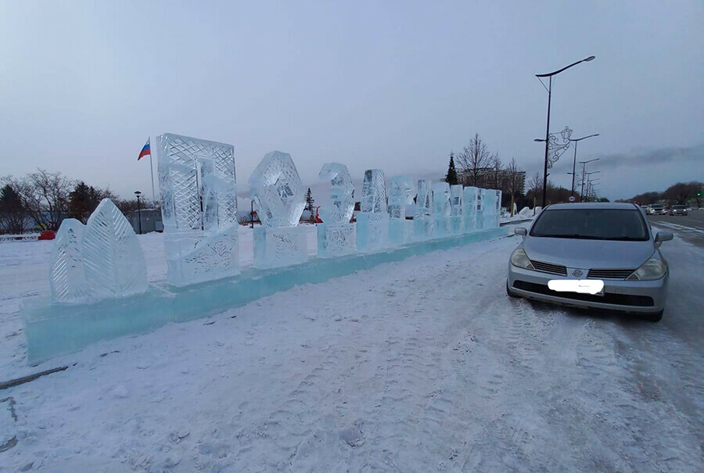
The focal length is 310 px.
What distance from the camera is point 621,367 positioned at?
9.60ft

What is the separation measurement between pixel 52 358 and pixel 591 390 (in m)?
5.09

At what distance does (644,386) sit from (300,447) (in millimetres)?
2926

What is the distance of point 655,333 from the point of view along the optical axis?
369 centimetres

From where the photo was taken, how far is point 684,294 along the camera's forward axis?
5184 mm

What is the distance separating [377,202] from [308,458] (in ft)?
22.3

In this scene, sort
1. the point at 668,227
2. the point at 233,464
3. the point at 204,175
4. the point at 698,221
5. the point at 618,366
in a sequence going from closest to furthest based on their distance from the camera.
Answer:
the point at 233,464, the point at 618,366, the point at 204,175, the point at 668,227, the point at 698,221

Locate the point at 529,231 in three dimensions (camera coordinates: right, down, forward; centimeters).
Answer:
(305, -8, 528)

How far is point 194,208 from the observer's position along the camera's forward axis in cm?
457

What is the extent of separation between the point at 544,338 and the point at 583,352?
406 millimetres

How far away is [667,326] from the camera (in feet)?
12.8

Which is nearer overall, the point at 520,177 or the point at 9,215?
the point at 9,215

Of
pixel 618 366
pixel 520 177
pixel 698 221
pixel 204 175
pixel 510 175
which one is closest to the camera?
pixel 618 366

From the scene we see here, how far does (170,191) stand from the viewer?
13.9ft

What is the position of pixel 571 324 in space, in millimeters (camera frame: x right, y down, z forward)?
(2821, 1137, 3949)

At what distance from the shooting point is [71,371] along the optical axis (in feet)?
9.61

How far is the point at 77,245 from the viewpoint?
352 centimetres

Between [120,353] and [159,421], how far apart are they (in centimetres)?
145

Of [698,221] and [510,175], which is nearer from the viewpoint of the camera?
[698,221]

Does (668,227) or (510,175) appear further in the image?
(510,175)

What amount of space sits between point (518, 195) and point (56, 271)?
69.3 metres

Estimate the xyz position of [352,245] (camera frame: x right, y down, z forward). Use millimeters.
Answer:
(10, 229, 7500)

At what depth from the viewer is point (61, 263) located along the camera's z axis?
3.48 m
